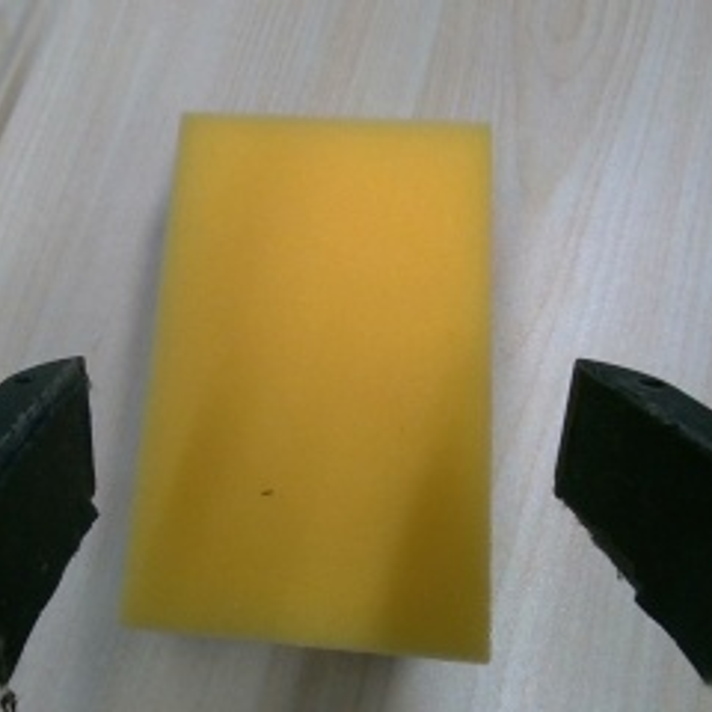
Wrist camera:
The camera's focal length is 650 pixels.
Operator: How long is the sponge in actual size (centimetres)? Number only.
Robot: 11.0
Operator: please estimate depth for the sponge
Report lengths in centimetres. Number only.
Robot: 13.0
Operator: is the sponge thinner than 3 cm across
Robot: Nope
